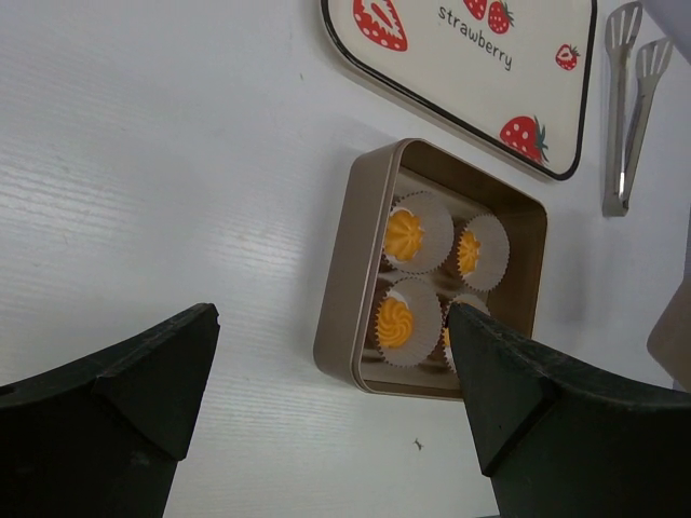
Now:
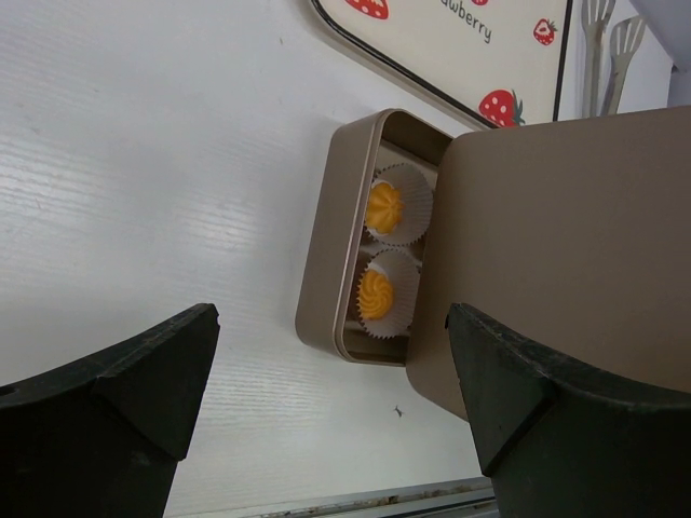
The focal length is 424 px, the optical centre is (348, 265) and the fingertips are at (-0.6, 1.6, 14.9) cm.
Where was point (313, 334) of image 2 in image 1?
[330, 364]
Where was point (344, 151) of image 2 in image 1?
[364, 179]
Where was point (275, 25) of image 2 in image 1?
[295, 59]
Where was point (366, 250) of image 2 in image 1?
[385, 278]
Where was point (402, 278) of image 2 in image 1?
[422, 307]
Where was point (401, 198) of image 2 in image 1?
[420, 225]
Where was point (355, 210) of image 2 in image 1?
[374, 237]
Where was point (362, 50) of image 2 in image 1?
[380, 81]
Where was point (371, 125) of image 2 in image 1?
[390, 154]
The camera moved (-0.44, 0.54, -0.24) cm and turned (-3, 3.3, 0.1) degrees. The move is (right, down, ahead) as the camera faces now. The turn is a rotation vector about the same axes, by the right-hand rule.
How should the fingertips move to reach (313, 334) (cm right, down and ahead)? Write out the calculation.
In image 1: (330, 364)
Lens distortion: small
Without the rotation = (330, 364) rotated by (3, -3.3, -0.1) degrees = (306, 341)
Disparity in x = 306 - 313 = -7 px, too small to triangulate
Estimated depth ~ 30.7 cm
Right of the camera = (x - centre x) * depth / focal length = (313 - 348) * 30.7 / 424 = -2.5 cm
Down from the camera = (y - centre y) * depth / focal length = (334 - 265) * 30.7 / 424 = 5.0 cm
From the fingertips = (right, down, depth) - fingertips = (-2.5, 5.0, 30.7) - (-0.6, 1.6, 14.9) = (-1.9, 3.4, 15.8) cm
Between the fingers? no
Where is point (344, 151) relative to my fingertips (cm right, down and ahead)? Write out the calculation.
In image 1: (364, 179)
Lens distortion: small
Without the rotation = (364, 179) rotated by (3, -3.3, -0.1) degrees = (339, 156)
Disparity in x = 339 - 344 = -5 px, too small to triangulate
Estimated depth ~ 31.6 cm
Right of the camera = (x - centre x) * depth / focal length = (344 - 348) * 31.6 / 424 = -0.3 cm
Down from the camera = (y - centre y) * depth / focal length = (151 - 265) * 31.6 / 424 = -8.5 cm
From the fingertips = (right, down, depth) - fingertips = (-0.3, -8.5, 31.6) - (-0.6, 1.6, 14.9) = (0.3, -10.1, 16.7) cm
Between the fingers? no
